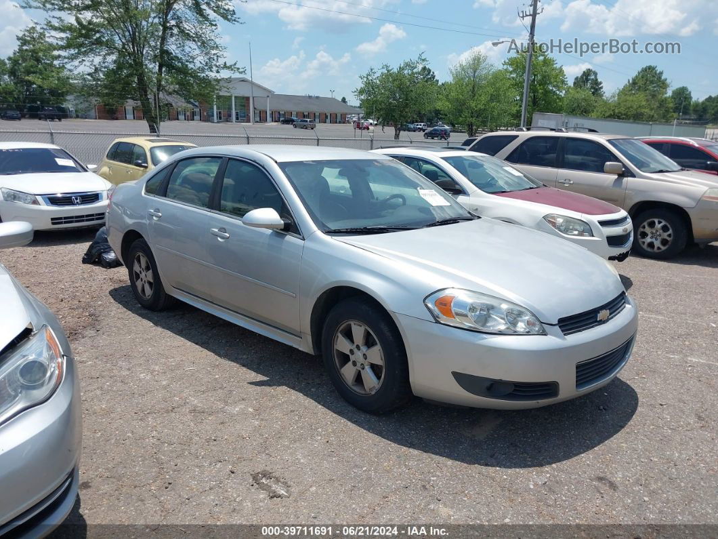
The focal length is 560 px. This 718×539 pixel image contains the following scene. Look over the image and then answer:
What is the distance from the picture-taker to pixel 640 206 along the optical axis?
855cm

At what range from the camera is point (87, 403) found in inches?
143

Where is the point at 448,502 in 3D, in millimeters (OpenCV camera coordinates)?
(438, 1134, 2725)

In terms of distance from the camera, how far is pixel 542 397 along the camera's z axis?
10.1 feet

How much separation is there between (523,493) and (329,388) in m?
1.52

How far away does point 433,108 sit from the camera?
1254 inches

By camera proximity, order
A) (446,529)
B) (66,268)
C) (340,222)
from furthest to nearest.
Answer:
(66,268) → (340,222) → (446,529)

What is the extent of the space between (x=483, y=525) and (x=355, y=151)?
318cm

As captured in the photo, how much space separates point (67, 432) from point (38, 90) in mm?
52047

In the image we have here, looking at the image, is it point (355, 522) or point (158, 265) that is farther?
point (158, 265)

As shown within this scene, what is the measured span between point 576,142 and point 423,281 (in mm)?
6972

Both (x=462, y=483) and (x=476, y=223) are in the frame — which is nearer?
(x=462, y=483)

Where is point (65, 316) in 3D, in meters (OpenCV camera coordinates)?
(-2.74, 0.44, 5.21)

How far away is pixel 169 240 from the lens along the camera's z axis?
4.80m

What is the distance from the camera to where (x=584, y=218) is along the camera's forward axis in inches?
254

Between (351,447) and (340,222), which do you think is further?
(340,222)

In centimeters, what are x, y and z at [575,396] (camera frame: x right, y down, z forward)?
(124, 72, 319)

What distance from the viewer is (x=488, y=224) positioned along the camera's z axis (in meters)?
4.38

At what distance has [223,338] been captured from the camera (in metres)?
4.78

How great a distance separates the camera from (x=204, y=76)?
25203mm

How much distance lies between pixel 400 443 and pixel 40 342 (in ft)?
6.35

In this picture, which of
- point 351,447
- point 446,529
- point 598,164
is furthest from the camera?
point 598,164

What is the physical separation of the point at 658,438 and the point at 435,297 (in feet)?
5.31
